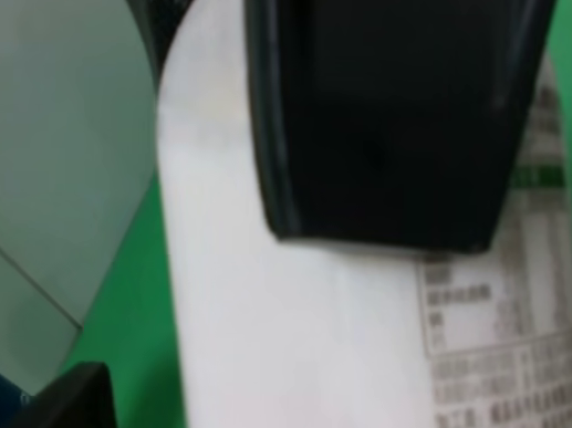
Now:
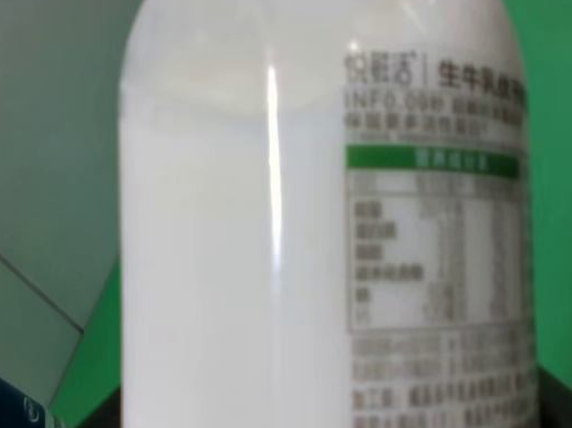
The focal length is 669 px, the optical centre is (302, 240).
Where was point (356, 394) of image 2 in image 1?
moved
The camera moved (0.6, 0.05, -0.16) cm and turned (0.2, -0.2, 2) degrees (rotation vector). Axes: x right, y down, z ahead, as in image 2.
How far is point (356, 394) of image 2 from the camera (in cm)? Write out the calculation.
In image 1: it moved, so can't triangulate
Depth ≈ 6.5 cm
